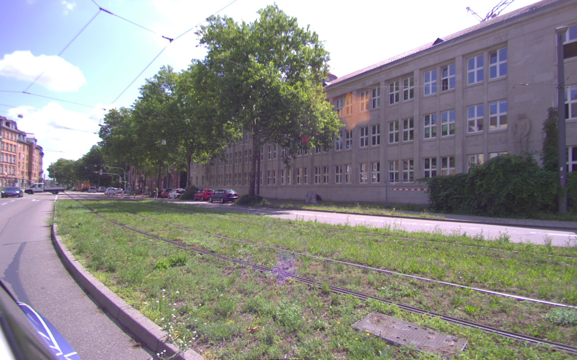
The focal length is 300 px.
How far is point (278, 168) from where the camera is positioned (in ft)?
133

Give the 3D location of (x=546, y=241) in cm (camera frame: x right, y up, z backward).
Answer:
(785, -183, -895)

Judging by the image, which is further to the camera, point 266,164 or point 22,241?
point 266,164

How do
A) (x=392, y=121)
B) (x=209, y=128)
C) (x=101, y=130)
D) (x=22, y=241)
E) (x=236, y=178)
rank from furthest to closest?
(x=101, y=130)
(x=236, y=178)
(x=392, y=121)
(x=209, y=128)
(x=22, y=241)

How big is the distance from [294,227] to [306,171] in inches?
1135

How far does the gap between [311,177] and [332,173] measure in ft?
10.9

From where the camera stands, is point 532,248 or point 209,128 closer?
point 532,248

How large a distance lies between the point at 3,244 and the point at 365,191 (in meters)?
25.8

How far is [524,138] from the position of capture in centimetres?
1873

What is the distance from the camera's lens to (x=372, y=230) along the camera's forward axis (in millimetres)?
10244

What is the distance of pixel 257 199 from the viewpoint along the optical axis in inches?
1046

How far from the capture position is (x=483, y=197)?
1593 centimetres

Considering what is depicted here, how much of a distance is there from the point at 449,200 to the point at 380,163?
10576mm

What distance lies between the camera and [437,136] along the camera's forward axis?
2367 centimetres

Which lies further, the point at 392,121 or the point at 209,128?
the point at 392,121

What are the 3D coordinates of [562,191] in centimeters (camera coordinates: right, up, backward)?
(1284, -57, -1382)

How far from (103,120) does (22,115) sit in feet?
100

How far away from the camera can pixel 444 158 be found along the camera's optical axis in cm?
2342

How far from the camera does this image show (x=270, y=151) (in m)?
42.8

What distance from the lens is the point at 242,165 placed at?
48.4 metres

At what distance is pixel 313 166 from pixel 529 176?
22136mm

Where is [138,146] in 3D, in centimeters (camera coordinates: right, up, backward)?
(-2228, 486, -4609)

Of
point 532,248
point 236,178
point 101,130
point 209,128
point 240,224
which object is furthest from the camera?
point 101,130
